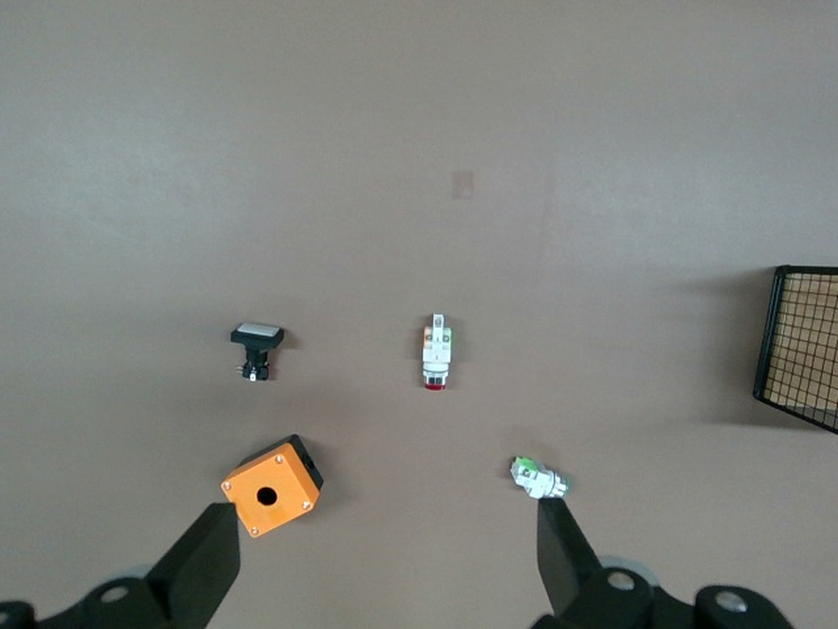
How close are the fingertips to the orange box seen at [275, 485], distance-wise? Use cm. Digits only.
42.1
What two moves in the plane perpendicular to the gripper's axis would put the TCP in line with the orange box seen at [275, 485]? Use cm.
14.8 to the left and 14.8 down
